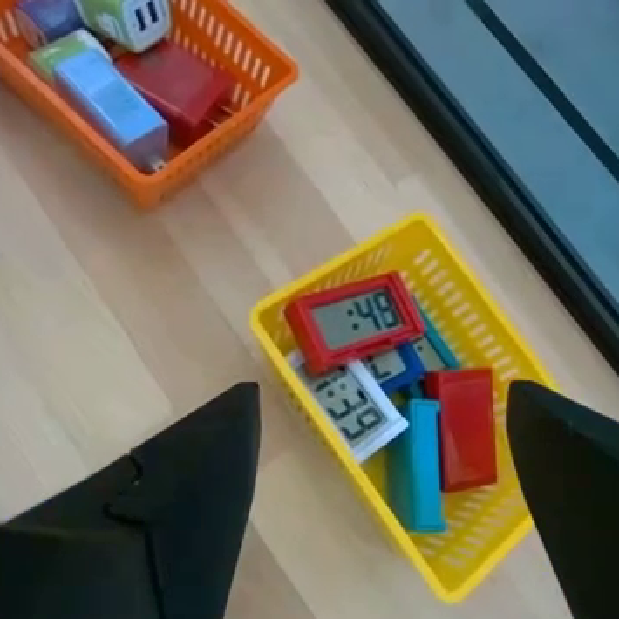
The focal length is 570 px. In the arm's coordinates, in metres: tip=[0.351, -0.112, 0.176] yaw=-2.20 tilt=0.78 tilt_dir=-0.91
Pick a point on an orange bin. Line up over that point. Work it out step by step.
Orange bin: at (133, 72)
Spot straight below the gripper: (257, 485)
Error right in the picture ≈ -0.085 m
Error up in the picture ≈ 0.213 m
Picture right, in the arm's axes = (cos(yaw), sin(yaw)) = (cos(-2.20), sin(-2.20)) = (-0.589, -0.808)
Picture up, in the arm's axes = (-sin(yaw), cos(yaw)) = (0.808, -0.589)
Move = error right × picture right + error up × picture up = -0.085 × (-0.589, -0.808) + 0.213 × (0.808, -0.589) = (0.222, -0.057) m
New position = tip + move = (0.351, -0.112) + (0.222, -0.057) = (0.573, -0.169) m
Distance to move = √(0.222² + (-0.057)²) = 0.229 m
Already lined up (within 0.02 m)? 0.229 ≥ 0.02, so no
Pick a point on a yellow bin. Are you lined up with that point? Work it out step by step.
Yellow bin: at (393, 410)
Spot straight below the gripper: (257, 485)
Error right in the picture ≈ 0.058 m
Error up in the picture ≈ 0.034 m
Picture right, in the arm's axes = (cos(yaw), sin(yaw)) = (cos(-2.20), sin(-2.20)) = (-0.589, -0.808)
Picture up, in the arm's axes = (-sin(yaw), cos(yaw)) = (0.808, -0.589)
Move = error right × picture right + error up × picture up = 0.058 × (-0.589, -0.808) + 0.034 × (0.808, -0.589) = (-0.007, -0.067) m
New position = tip + move = (0.351, -0.112) + (-0.007, -0.067) = (0.344, -0.179) m
Distance to move = √((-0.007)² + (-0.067)²) = 0.067 m
Lined up (within 0.02 m)? 0.067 ≥ 0.02, so no
